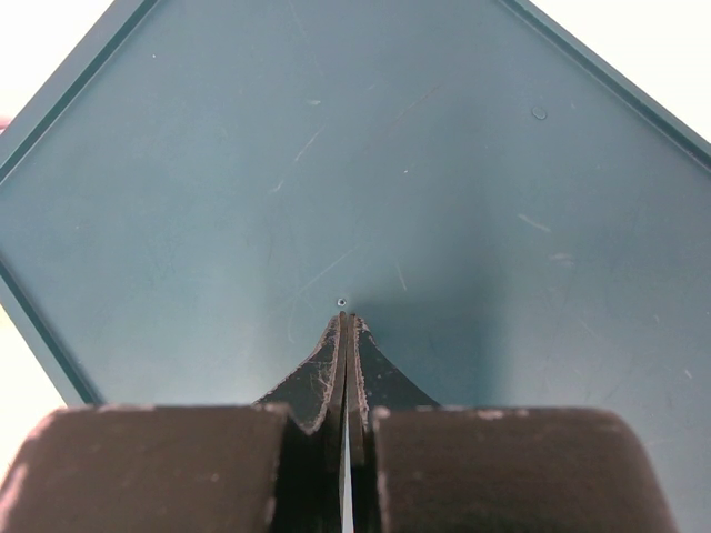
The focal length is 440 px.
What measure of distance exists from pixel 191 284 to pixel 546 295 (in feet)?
0.427

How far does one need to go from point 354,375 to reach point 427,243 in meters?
0.069

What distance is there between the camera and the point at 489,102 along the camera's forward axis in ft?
0.486

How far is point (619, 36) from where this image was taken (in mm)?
141

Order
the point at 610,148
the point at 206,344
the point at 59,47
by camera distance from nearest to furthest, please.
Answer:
1. the point at 610,148
2. the point at 206,344
3. the point at 59,47

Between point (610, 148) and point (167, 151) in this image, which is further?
point (167, 151)

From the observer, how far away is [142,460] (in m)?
0.031

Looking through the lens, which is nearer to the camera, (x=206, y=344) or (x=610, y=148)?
(x=610, y=148)

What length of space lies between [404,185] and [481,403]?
7.8 cm

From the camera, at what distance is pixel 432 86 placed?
153 millimetres

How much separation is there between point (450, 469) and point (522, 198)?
12.9cm

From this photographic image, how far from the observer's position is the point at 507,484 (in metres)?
0.030

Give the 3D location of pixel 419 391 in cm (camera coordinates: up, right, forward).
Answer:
(-2.4, 1.3, 8.6)

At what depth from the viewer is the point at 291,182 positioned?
0.538 ft

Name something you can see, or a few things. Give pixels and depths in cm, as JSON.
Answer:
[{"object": "teal box", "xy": [356, 156], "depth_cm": 15.8}]

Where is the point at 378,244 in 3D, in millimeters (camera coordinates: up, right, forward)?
(8, 9, 154)

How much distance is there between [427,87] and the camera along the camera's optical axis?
0.154m

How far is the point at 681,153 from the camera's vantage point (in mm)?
133
